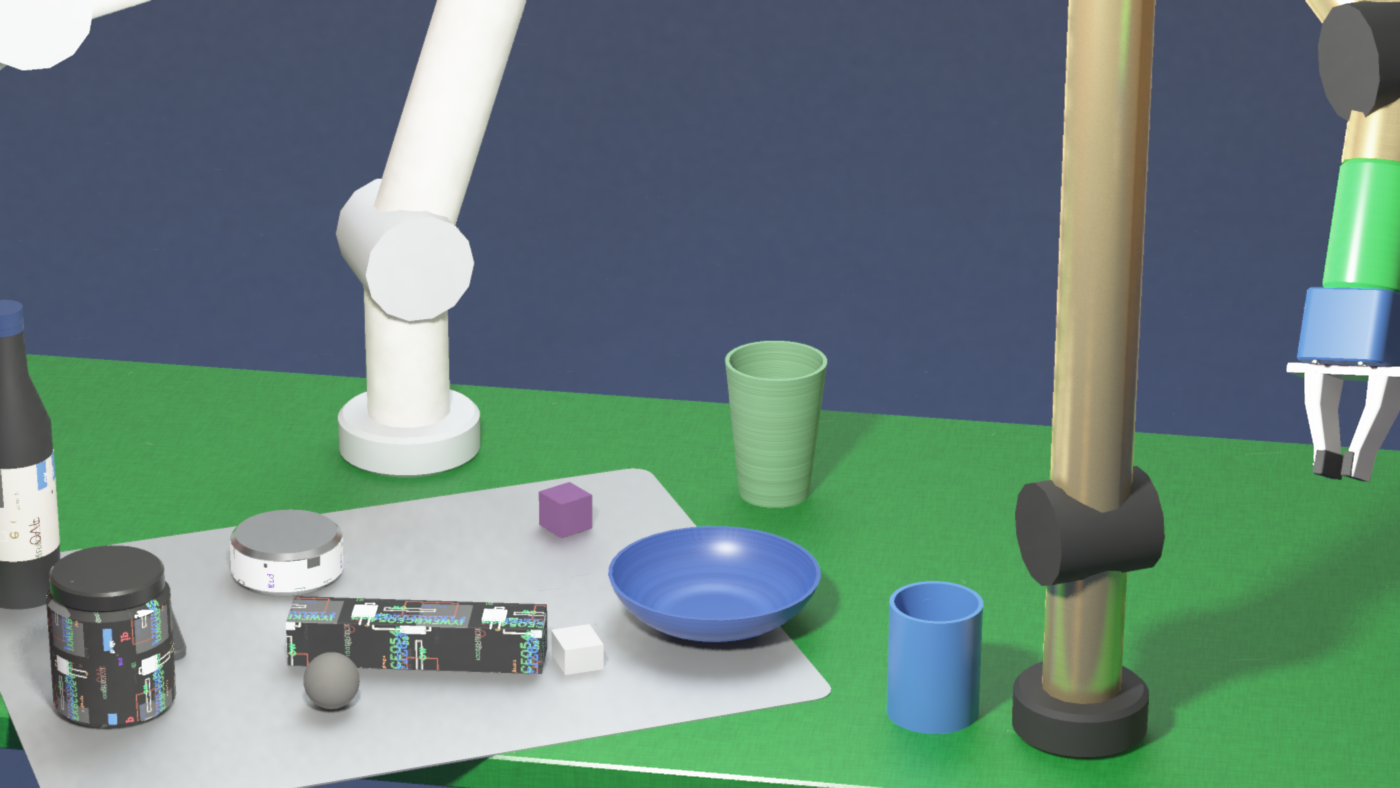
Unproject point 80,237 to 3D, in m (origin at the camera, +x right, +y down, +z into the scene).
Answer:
(-0.935, -0.236, 5.783)

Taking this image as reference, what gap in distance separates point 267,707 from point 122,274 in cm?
300.4

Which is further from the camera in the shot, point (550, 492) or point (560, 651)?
point (550, 492)

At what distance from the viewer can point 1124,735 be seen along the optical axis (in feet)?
8.72

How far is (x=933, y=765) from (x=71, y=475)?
0.82m

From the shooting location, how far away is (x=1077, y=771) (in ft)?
8.67

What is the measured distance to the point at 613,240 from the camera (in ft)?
18.97

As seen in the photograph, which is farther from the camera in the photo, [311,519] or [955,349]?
[955,349]

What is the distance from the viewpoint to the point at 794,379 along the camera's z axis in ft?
9.76

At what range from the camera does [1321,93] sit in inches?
252.72

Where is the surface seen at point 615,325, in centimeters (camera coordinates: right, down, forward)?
(-12.1, -9.8, 547.7)

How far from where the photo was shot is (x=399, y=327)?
304.9cm

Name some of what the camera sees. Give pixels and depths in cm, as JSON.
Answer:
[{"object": "mug", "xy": [934, 657], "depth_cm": 266.8}, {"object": "bowl", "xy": [714, 581], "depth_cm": 289.1}]

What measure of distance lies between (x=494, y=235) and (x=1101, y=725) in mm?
3243

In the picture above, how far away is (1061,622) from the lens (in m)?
2.64

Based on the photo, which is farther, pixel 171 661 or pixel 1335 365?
pixel 171 661

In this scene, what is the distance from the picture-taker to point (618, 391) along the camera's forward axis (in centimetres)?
526.1

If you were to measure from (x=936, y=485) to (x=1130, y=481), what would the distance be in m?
0.47
